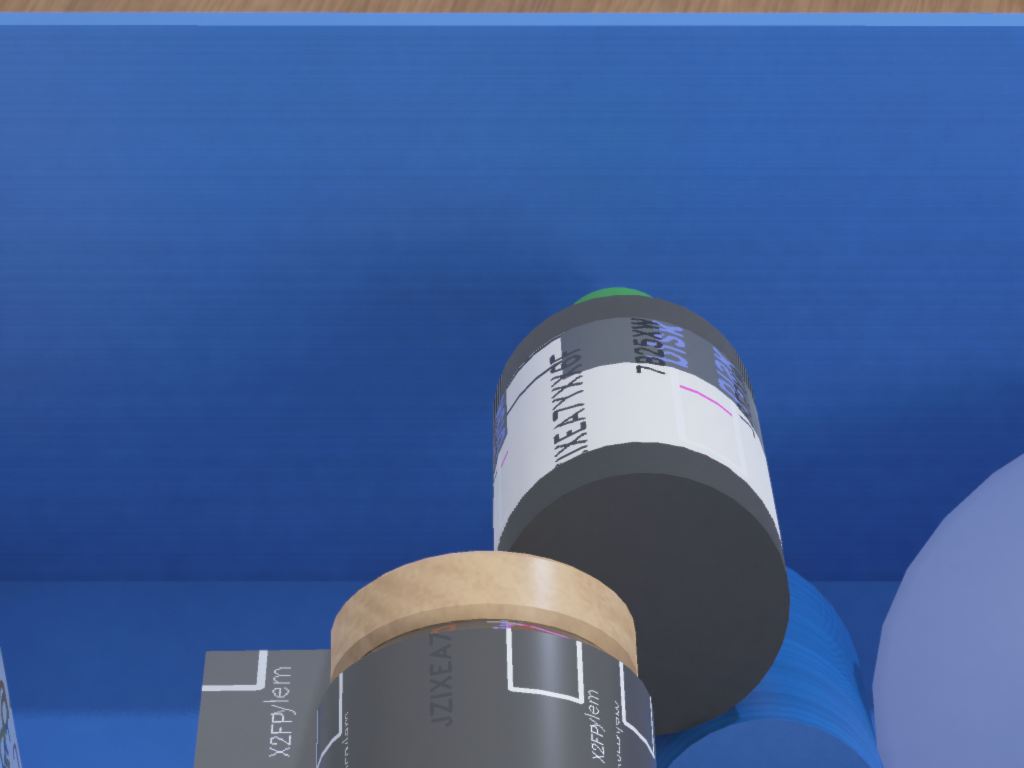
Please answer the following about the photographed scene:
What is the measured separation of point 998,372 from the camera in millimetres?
877

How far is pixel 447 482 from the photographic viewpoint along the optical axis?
0.90 meters

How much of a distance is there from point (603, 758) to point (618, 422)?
0.11 metres

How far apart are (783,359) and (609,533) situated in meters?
0.19

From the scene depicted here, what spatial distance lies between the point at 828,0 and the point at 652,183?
1.72 m

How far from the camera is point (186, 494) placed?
0.90 m

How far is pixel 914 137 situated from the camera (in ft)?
2.75

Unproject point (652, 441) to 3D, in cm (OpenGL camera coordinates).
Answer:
(2.9, -1.2, -70.1)

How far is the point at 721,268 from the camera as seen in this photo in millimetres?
858

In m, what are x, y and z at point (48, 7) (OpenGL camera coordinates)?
(-0.339, 0.276, -2.526)

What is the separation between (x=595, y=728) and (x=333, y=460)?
0.28m

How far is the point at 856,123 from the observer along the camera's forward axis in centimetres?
83.5

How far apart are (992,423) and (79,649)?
24.2 centimetres

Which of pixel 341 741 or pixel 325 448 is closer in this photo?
pixel 341 741

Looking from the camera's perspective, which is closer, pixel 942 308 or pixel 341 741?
pixel 341 741

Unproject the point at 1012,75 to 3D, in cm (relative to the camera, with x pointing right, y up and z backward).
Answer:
(12.0, 7.4, -82.8)

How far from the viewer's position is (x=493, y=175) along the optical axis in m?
0.84

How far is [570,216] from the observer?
84.9 cm

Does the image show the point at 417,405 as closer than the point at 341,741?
No

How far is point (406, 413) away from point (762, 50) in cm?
13.7

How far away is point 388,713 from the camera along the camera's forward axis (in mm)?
623
